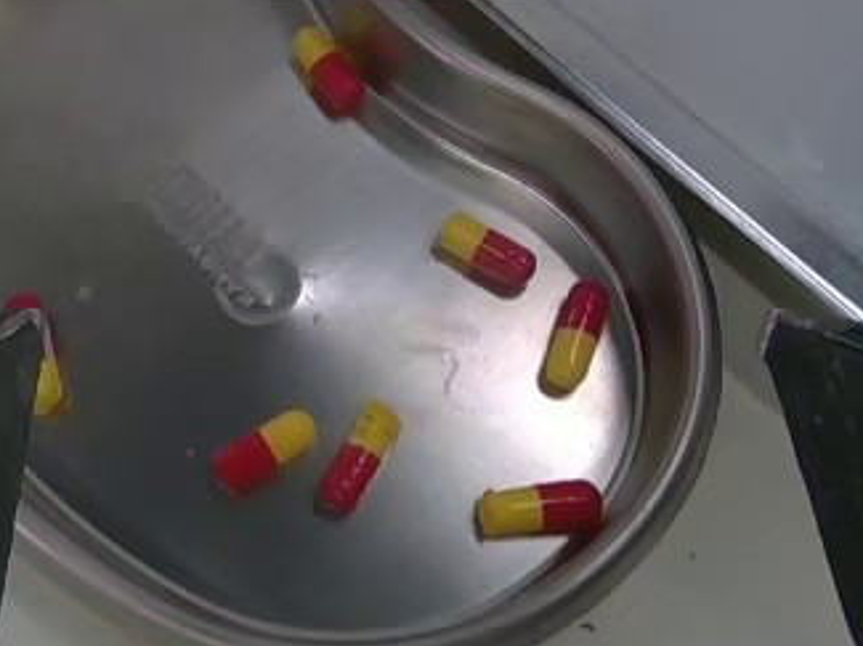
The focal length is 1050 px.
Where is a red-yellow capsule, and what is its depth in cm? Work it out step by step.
Position in the image: (250, 458)
Edge pixels: (215, 481), (314, 423)
Apparent span = √((314 - 215)² + (481 - 423)²) = 115 px
Actual span ≈ 1.9 cm
Depth = focal length × actual span / apparent span = 1050 × 1.9 / 115 = 17.3 cm
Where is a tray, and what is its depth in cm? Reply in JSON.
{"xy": [51, 99], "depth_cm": 20.4}
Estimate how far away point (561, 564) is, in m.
0.16
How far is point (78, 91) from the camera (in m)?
0.20
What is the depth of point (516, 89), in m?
0.19
